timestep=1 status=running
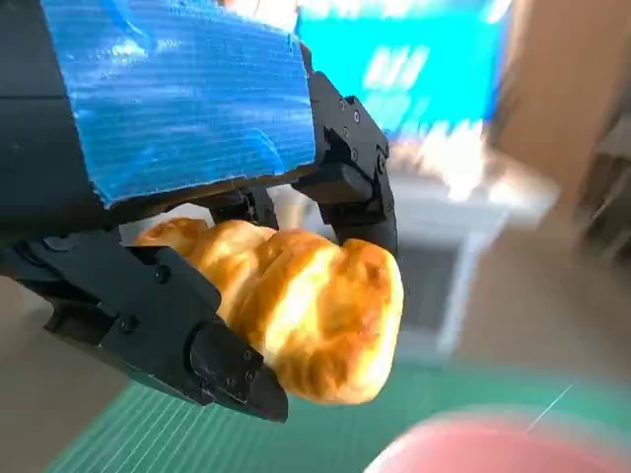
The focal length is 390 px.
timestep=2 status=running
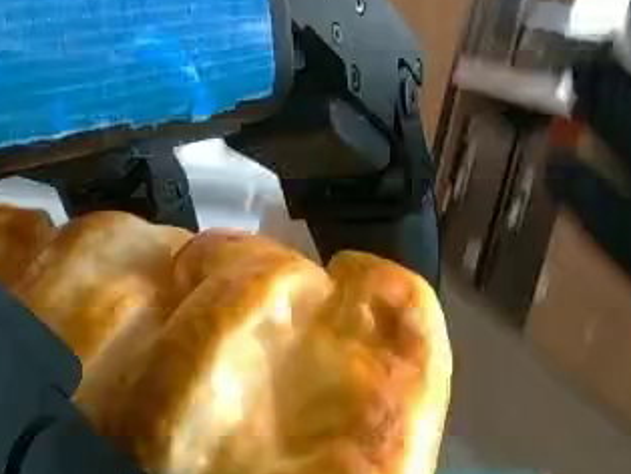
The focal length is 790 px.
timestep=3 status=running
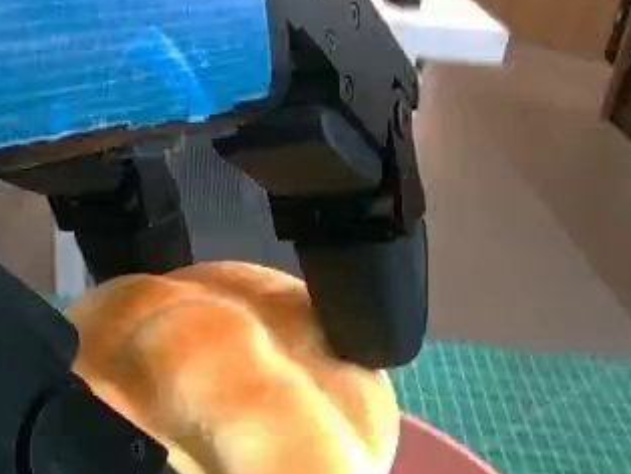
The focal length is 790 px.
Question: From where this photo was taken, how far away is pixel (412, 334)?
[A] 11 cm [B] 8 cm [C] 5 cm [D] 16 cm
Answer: [D]

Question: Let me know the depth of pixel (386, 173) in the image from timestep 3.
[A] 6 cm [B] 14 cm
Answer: [B]

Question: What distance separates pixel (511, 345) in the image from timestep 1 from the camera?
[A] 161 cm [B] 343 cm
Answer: [A]

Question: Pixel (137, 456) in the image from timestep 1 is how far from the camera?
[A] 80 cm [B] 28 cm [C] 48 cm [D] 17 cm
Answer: [B]

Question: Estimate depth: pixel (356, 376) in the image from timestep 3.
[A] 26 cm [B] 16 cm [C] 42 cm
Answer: [B]

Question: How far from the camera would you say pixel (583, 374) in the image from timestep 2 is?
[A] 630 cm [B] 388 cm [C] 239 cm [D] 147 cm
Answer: [C]

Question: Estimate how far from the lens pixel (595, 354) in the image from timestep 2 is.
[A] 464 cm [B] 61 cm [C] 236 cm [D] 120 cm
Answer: [C]

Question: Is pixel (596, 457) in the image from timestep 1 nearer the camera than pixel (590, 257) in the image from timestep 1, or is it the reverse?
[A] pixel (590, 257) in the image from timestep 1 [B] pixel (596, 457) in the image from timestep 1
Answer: [B]

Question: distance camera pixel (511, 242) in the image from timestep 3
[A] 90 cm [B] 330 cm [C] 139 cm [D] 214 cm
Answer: [D]

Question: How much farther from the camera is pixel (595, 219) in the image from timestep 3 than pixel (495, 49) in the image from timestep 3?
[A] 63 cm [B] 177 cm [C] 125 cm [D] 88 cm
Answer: [C]

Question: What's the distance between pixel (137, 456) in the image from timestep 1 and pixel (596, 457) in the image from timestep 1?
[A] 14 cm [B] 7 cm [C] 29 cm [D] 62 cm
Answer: [C]

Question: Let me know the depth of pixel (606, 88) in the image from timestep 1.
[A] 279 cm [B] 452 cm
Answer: [A]

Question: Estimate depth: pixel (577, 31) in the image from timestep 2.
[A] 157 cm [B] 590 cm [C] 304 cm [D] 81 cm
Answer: [C]

